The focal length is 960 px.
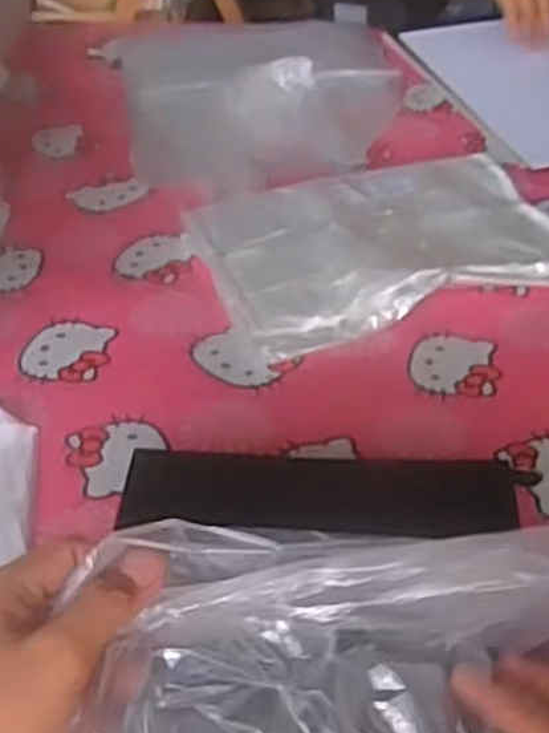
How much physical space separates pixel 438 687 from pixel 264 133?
2.717ft

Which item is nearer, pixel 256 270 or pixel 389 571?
pixel 389 571

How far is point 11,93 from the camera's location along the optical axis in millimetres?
1235

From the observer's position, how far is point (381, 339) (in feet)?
2.726

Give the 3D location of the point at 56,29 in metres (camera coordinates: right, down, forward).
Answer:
(-0.296, -0.452, 1.385)

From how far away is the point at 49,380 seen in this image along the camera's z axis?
0.797 m

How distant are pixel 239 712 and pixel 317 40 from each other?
1.168 meters

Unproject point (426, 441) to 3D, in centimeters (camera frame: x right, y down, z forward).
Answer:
(11.6, 5.7, 72.9)

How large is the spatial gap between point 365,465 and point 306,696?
35.7 cm

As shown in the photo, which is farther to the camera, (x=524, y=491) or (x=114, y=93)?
(x=114, y=93)

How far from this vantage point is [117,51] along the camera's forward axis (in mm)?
1351

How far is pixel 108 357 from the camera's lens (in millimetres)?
825

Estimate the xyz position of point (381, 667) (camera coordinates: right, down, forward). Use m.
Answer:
(0.044, 0.125, 0.388)

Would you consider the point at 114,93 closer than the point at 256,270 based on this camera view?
No

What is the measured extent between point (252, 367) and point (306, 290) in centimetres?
9.9

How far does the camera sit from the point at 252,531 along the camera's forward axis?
386 millimetres

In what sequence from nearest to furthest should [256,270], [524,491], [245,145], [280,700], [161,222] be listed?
1. [280,700]
2. [524,491]
3. [256,270]
4. [161,222]
5. [245,145]

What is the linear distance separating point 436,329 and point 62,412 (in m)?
0.323

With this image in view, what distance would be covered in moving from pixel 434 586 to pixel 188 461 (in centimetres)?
32.0

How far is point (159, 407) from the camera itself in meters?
0.769

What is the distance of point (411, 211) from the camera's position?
0.954 metres

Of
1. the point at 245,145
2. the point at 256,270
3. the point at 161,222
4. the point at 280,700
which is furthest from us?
the point at 245,145

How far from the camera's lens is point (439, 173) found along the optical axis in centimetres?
102.0
